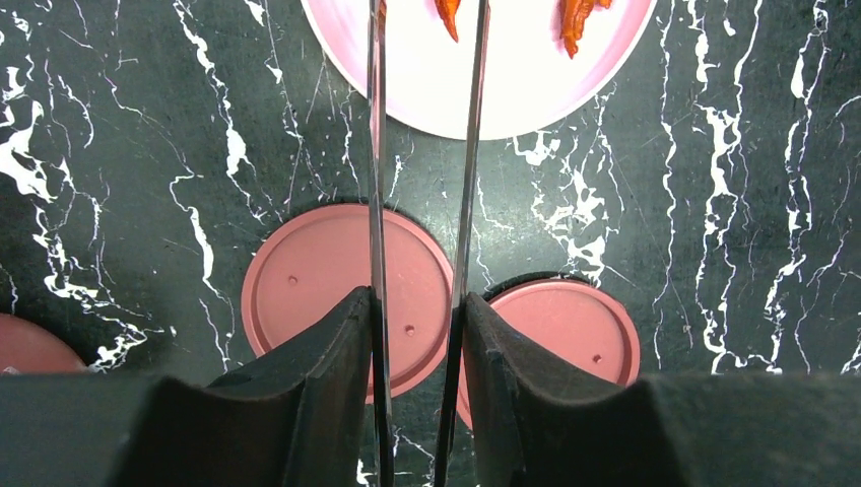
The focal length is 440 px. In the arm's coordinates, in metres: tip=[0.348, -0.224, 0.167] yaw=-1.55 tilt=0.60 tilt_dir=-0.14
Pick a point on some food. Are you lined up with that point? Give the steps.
Food: at (572, 22)
Spot straight below the gripper: (394, 215)
Error right in the image: about 0.102 m
Error up in the image: about 0.113 m
Image right, in the arm's axes = (cos(yaw), sin(yaw)) = (cos(-1.55), sin(-1.55)) = (0.021, -1.000)
Image up, in the arm's axes = (-sin(yaw), cos(yaw)) = (1.000, 0.021)
Move = error right * image right + error up * image up = 0.102 * (0.021, -1.000) + 0.113 * (1.000, 0.021) = (0.115, -0.100) m
New position = tip + move = (0.348, -0.224) + (0.115, -0.100) = (0.463, -0.324) m
Length of the move = sqrt(0.115^2 + (-0.100)^2) = 0.152 m
Lined up (within 0.02 m)? 0.152 >= 0.02, so no
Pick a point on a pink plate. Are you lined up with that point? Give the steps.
Pink plate: at (539, 83)
Spot straight below the gripper: (394, 215)
Error right in the image: about 0.088 m
Error up in the image: about 0.080 m
Image right, in the arm's axes = (cos(yaw), sin(yaw)) = (cos(-1.55), sin(-1.55)) = (0.021, -1.000)
Image up, in the arm's axes = (-sin(yaw), cos(yaw)) = (1.000, 0.021)
Move = error right * image right + error up * image up = 0.088 * (0.021, -1.000) + 0.080 * (1.000, 0.021) = (0.082, -0.086) m
New position = tip + move = (0.348, -0.224) + (0.082, -0.086) = (0.430, -0.310) m
Length of the move = sqrt(0.082^2 + (-0.086)^2) = 0.119 m
Lined up (within 0.02 m)? 0.119 >= 0.02, so no
